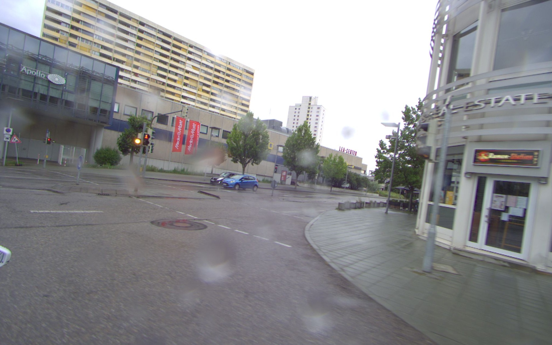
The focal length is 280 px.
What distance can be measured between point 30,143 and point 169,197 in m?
34.1

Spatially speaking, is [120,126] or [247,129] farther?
[120,126]

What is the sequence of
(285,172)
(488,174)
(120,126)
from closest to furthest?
(488,174), (120,126), (285,172)

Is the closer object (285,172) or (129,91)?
(129,91)

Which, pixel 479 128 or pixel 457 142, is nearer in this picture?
pixel 479 128

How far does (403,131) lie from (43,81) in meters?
36.1

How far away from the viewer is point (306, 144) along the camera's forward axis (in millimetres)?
46582

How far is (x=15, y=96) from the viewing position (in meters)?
28.1

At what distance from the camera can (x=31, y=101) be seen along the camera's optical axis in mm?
29062

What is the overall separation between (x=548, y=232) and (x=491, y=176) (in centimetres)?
185

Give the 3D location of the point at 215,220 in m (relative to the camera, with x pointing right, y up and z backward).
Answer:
(-1.95, -1.20, -8.90)

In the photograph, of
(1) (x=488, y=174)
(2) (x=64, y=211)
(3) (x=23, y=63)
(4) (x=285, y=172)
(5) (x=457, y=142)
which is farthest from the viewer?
(4) (x=285, y=172)

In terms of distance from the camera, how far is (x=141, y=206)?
9.83 metres

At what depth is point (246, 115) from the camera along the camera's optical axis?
1502 inches

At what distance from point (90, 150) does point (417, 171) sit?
4044 centimetres

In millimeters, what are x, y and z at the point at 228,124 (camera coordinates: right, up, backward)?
(-9298, 10225, -53609)

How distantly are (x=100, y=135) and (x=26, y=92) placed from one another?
8750mm

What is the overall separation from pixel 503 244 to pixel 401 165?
52.7 feet

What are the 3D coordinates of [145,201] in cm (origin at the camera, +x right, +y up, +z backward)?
(-513, -79, -1102)

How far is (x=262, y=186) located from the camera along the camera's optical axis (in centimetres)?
3992

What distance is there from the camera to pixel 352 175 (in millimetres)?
69330

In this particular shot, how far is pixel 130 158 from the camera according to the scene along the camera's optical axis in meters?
43.1

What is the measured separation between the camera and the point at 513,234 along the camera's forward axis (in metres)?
9.25
